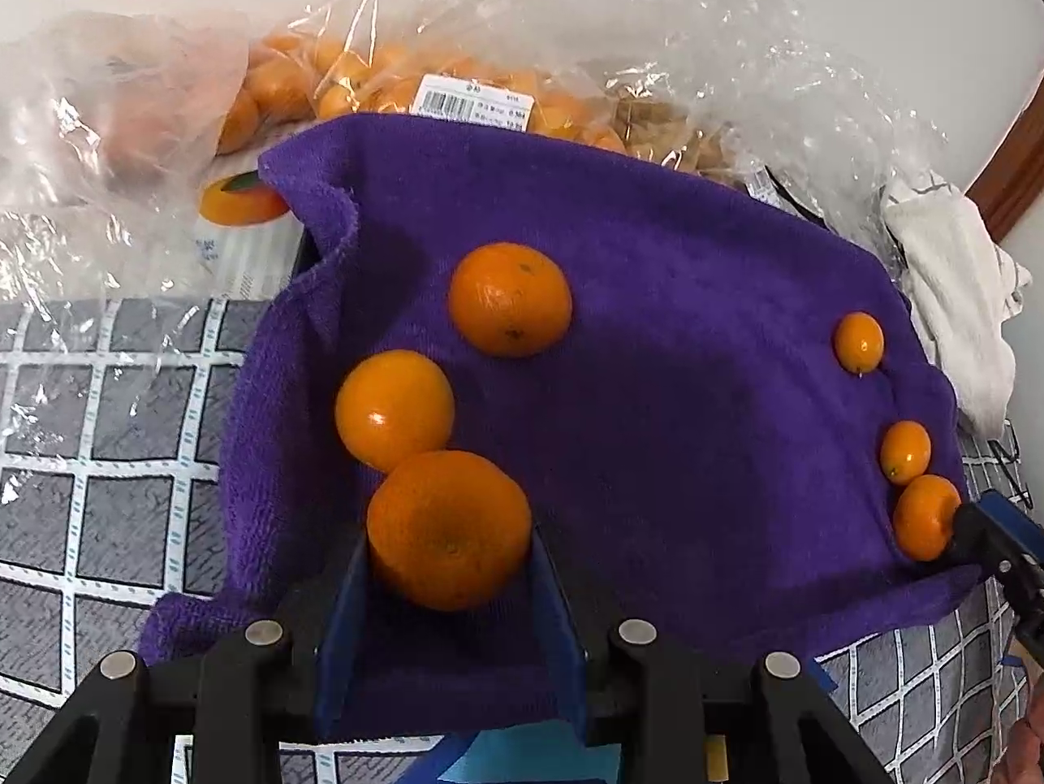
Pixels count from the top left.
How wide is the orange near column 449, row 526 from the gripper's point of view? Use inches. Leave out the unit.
1.4

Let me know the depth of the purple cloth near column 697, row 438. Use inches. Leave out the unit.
6.7

